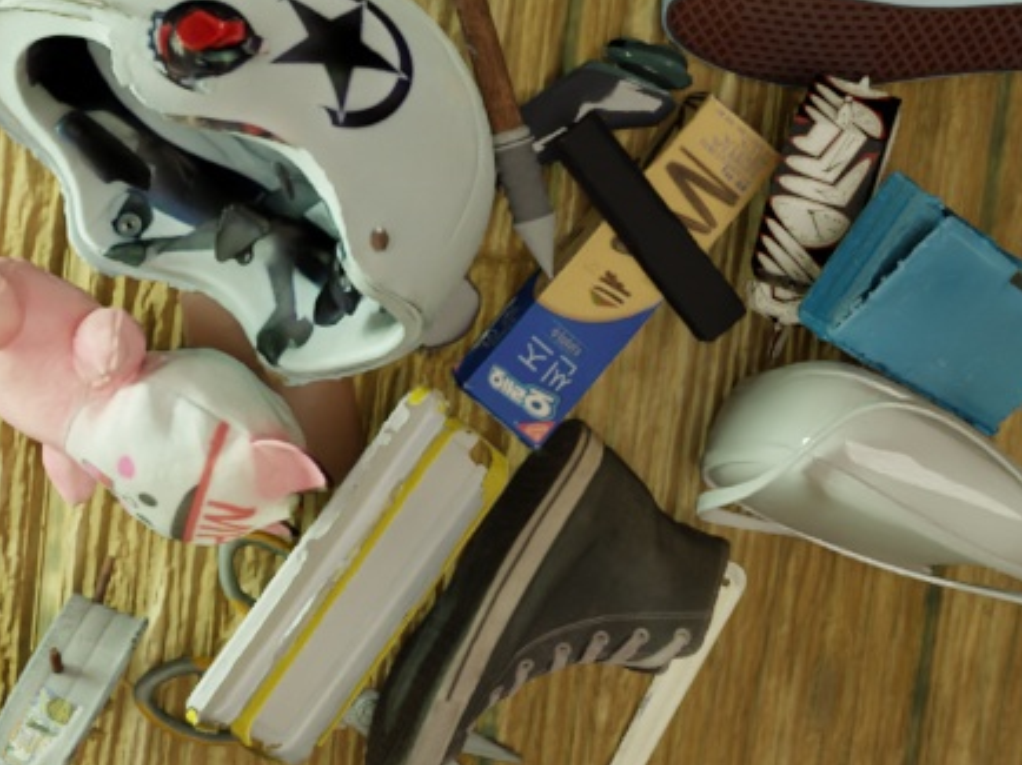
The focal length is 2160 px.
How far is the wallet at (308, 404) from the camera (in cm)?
116.1
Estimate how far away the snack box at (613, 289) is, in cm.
115.7
